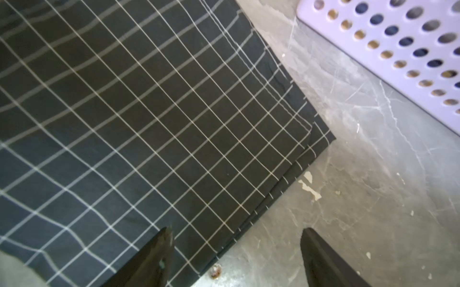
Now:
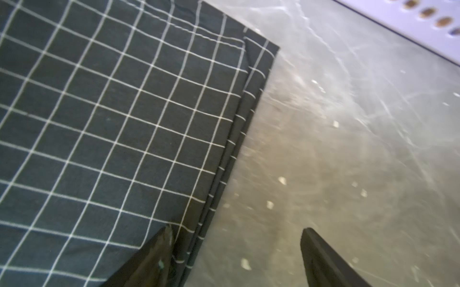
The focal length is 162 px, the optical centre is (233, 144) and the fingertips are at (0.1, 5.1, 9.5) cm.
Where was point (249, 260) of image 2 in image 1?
out of view
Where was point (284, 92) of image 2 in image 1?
[374, 180]
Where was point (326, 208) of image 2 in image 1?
[400, 284]
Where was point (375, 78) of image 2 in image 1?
[445, 177]
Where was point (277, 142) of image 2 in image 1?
[366, 221]
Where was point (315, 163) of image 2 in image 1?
[394, 244]
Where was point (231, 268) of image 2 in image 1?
out of view
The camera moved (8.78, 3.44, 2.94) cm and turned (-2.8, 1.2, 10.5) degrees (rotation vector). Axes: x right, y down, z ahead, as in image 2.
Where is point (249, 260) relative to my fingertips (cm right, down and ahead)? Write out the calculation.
Match in image 1: out of view, so can't triangulate
Depth by eye ~ 9.9 cm
Right of the camera ~ 1.0 cm
Down from the camera ~ 6.7 cm
From the fingertips = (right, down, depth) - fingertips = (1.0, 6.7, 9.9) - (0.1, 5.1, 9.5) = (0.9, 1.6, 0.4) cm
Between the fingers? maybe
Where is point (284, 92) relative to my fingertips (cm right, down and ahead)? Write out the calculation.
Match in image 1: (374, 180)
Lens distortion: small
Corrected for the turn = (374, 180) rotated by (2.8, -1.2, -10.5) degrees = (371, 146)
Shift in x = 371 - 284 = 87 px
Pixels from centre = 371 - 233 = 138 px
Depth = (focal length * move right - pixels from centre * move ahead) / shift = (162 * 8.78 - 138 * 2.94) / 87 = (1422.36 - 405.72) / 87 = 1016.64 / 87 = 11.7 cm
Right of the camera ~ 3.7 cm
Down from the camera ~ -3.5 cm
From the fingertips = (right, down, depth) - fingertips = (3.7, -3.5, 11.7) - (0.1, 5.1, 9.5) = (3.6, -8.6, 2.2) cm
Between the fingers? no
